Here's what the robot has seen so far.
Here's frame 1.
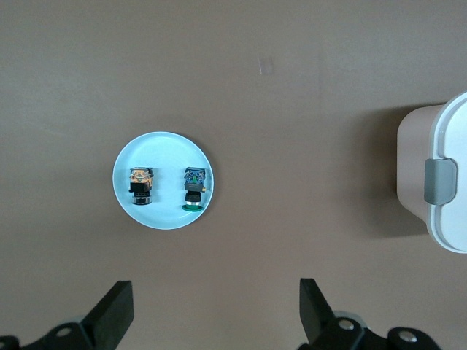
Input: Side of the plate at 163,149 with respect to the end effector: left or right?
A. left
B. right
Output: A.
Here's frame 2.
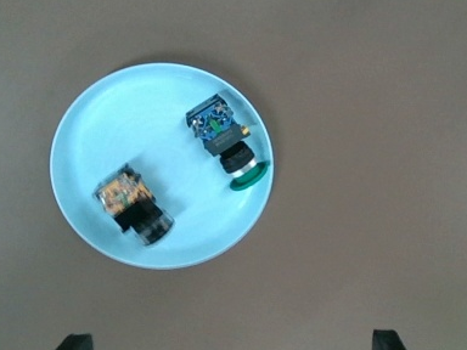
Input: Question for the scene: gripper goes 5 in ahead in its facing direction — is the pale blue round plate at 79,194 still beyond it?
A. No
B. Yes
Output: B.
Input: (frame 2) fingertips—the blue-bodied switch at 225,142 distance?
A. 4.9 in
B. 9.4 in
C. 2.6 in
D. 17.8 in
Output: B.
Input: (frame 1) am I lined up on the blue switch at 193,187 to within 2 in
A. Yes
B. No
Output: B.
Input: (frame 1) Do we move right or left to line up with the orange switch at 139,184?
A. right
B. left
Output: B.
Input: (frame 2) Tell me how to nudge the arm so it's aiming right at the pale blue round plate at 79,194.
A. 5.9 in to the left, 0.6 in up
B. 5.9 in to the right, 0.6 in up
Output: A.
